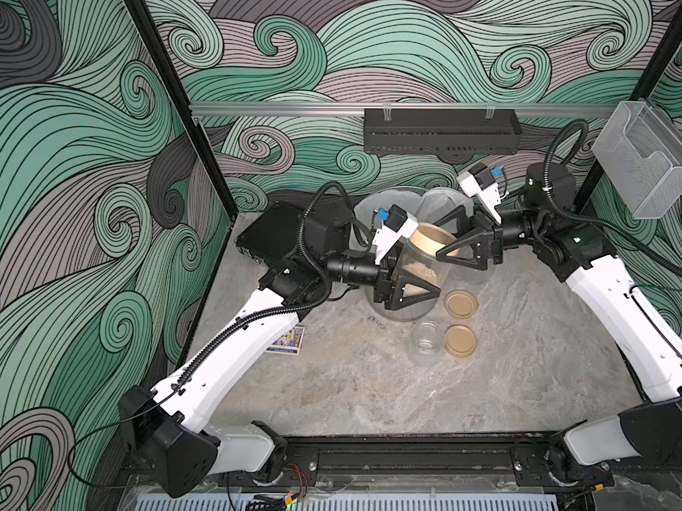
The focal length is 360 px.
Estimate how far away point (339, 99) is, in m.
0.974
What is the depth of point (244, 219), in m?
1.225
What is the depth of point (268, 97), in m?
0.970
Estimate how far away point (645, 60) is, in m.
0.895
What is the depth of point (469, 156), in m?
1.116
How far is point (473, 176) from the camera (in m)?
0.528
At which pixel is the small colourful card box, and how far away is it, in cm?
(291, 344), 91.1 cm
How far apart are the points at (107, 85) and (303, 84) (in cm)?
41.9
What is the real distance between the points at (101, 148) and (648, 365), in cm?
97.7
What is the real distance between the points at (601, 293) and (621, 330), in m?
0.051
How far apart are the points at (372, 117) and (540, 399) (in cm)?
82.2
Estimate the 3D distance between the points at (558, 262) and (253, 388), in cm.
74.3
